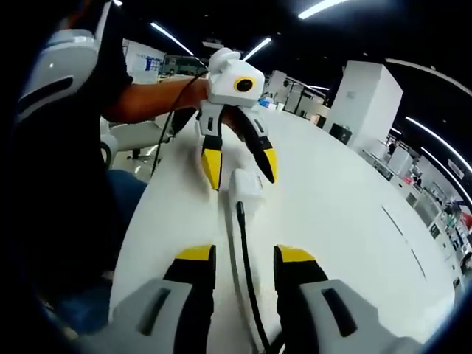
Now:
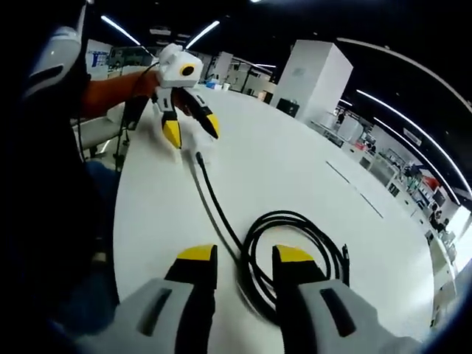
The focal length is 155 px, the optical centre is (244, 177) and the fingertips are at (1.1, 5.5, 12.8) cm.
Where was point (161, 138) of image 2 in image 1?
[199, 167]
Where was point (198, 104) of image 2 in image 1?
[255, 132]
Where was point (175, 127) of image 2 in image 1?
[216, 161]
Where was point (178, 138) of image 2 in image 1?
[217, 176]
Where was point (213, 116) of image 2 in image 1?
[272, 152]
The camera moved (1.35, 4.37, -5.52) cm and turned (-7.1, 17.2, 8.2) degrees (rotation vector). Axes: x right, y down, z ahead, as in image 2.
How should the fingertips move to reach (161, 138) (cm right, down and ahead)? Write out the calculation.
In image 1: (199, 167)
Lens distortion: too large to triangulate
Depth by eye: about 27.2 cm
Right of the camera: about -16.6 cm
Down from the camera: about -7.9 cm
From the fingertips = (right, down, depth) - fingertips = (-16.6, -7.9, 27.2) - (1.1, 5.5, 12.8) = (-17.7, -13.4, 14.4) cm
Between the fingers? no
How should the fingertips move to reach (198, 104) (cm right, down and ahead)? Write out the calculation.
In image 1: (255, 132)
Lens distortion: too large to triangulate
Depth by eye: about 27.5 cm
Right of the camera: about -9.2 cm
Down from the camera: about -14.6 cm
From the fingertips = (right, down, depth) - fingertips = (-9.2, -14.6, 27.5) - (1.1, 5.5, 12.8) = (-10.3, -20.1, 14.7) cm
Between the fingers? no
